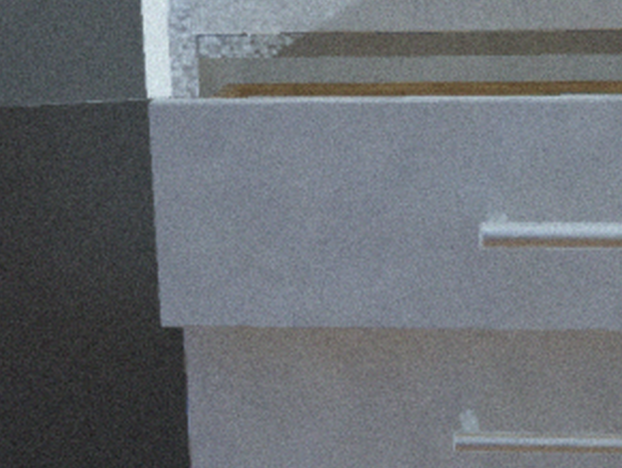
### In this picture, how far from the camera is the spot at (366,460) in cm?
53.3 centimetres

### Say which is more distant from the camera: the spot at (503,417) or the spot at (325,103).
the spot at (503,417)

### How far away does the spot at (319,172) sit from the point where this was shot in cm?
43.2 centimetres

